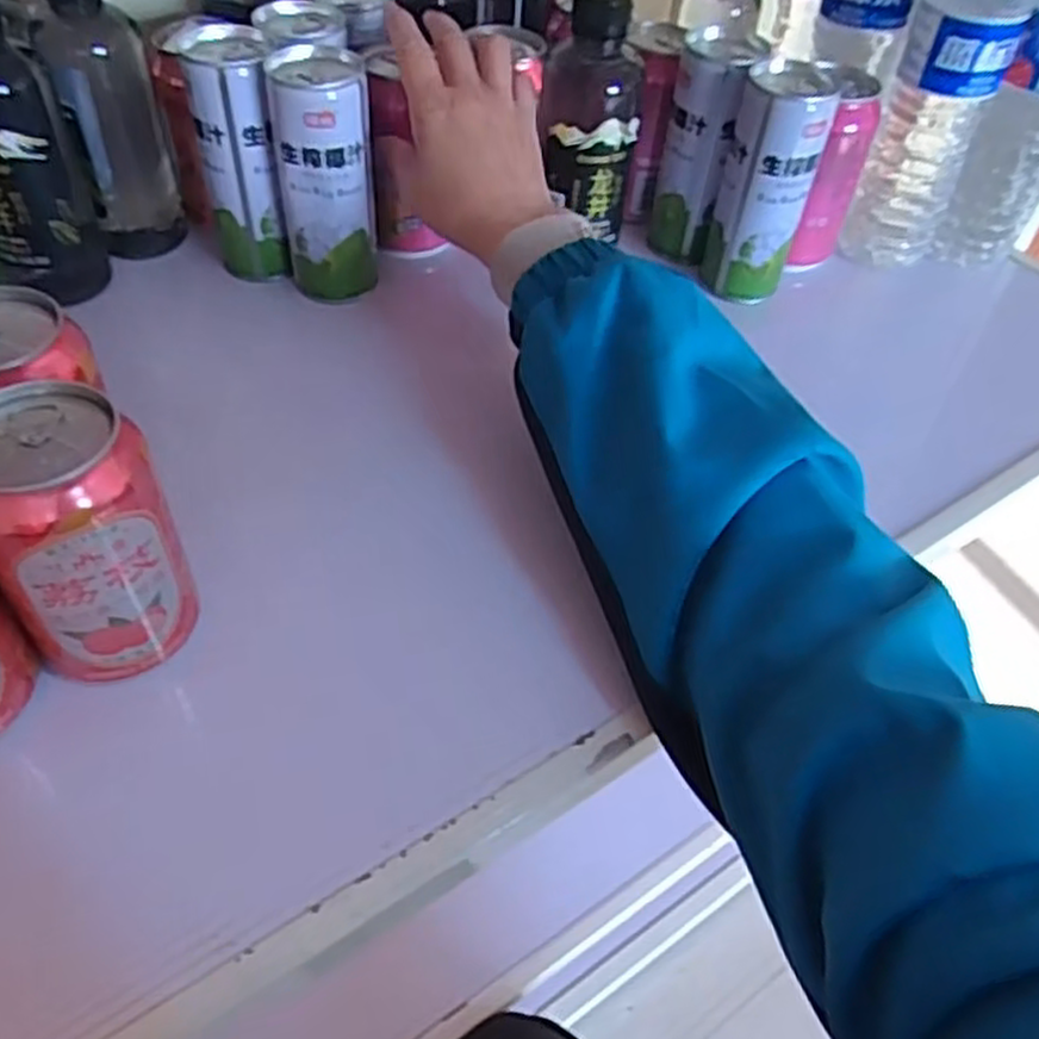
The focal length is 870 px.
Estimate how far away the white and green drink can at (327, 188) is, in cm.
50.0
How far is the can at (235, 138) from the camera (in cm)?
51.1
